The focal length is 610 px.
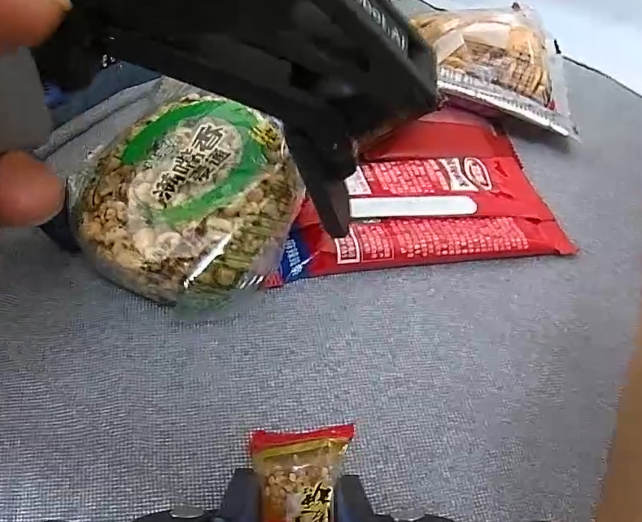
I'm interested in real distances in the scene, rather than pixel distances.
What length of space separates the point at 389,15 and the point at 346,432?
10.7cm

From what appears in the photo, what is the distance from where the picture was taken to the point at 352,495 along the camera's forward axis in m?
0.111

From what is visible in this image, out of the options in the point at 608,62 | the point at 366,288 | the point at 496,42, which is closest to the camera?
the point at 366,288

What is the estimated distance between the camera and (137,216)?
0.198 metres

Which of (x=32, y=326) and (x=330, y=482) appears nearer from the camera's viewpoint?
(x=330, y=482)

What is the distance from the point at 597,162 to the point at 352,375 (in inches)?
8.20

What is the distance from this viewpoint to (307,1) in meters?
0.117

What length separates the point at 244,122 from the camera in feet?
0.693

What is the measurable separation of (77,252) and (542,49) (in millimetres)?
282

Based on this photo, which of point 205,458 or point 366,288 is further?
point 366,288

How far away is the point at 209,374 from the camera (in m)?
0.192

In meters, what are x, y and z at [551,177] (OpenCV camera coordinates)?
(0.118, -0.045, 0.296)

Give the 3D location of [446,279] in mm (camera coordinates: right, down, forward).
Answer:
(49, 7, 235)

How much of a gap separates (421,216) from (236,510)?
0.168m

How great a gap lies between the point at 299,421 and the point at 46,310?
0.100 metres

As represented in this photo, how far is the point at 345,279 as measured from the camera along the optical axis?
23.0cm

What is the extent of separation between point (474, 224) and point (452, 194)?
1.8 cm

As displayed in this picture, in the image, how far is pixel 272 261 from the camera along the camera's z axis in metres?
0.209

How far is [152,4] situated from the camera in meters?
0.120

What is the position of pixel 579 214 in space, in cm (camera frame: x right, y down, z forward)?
(12.5, -2.5, 27.8)

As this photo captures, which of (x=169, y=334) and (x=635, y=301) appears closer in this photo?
(x=169, y=334)

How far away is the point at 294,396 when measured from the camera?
19.0 cm

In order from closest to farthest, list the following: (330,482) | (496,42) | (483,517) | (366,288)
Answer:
(330,482) < (483,517) < (366,288) < (496,42)
